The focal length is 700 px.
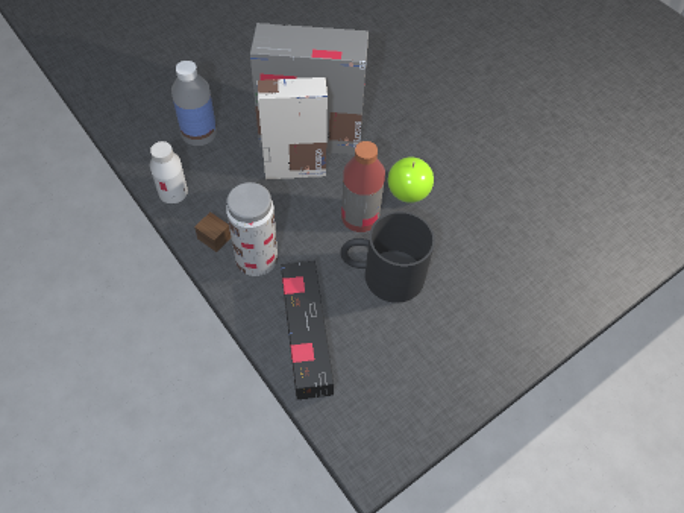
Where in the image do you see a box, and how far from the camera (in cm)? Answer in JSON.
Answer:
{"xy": [307, 331], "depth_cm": 91.6}

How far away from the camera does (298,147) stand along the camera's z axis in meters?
1.03

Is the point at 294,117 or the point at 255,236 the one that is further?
the point at 294,117

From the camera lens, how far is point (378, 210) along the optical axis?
1.02 metres

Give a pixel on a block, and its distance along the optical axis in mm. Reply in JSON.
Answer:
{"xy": [213, 231], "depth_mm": 1001}

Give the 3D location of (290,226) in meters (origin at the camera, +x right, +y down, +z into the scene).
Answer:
(-0.077, -0.044, 1.048)

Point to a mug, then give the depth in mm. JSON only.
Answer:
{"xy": [398, 246], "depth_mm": 1016}

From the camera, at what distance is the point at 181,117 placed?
107.5cm

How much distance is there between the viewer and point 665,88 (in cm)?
122.2

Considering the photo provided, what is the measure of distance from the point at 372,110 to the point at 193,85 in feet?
1.01

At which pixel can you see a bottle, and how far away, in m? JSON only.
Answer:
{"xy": [193, 105], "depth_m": 1.046}

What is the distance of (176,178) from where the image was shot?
1.02 metres

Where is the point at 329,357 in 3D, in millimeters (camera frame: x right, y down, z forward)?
(-16, 128, 900)

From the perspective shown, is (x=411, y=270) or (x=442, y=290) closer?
(x=411, y=270)

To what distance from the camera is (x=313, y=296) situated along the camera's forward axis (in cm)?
94.3

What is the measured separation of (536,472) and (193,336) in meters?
0.85

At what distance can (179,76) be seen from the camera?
1.02 m

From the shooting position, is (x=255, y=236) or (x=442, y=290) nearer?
(x=255, y=236)

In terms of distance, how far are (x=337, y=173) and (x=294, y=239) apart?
138 millimetres

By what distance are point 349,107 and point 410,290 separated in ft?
0.94

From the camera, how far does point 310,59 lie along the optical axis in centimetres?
95.8
